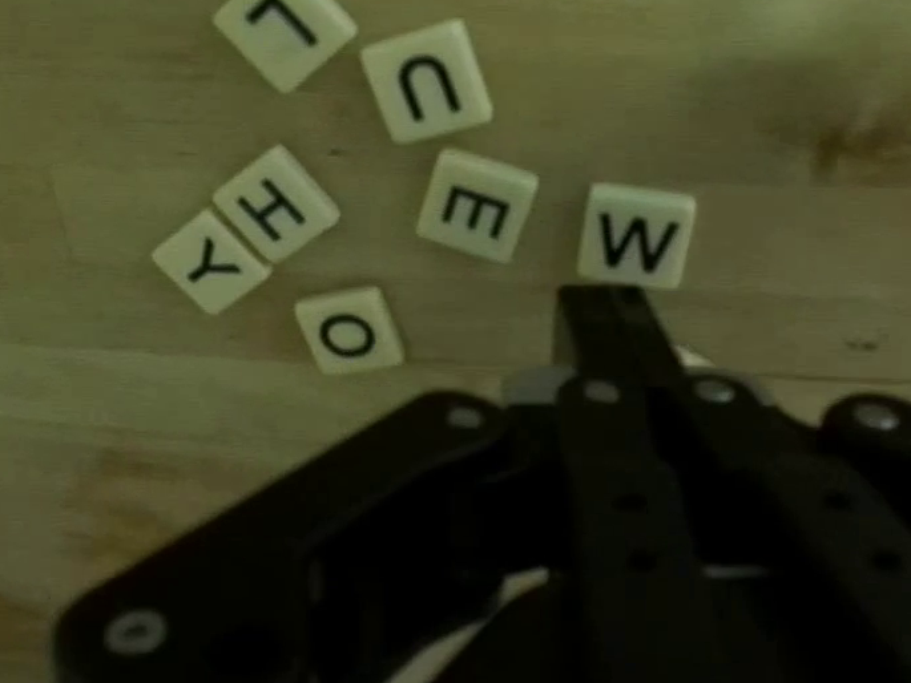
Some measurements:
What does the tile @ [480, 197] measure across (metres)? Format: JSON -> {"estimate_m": 0.019}
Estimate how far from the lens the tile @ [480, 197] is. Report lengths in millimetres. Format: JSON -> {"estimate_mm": 179}
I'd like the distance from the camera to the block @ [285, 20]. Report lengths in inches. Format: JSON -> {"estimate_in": 6.6}
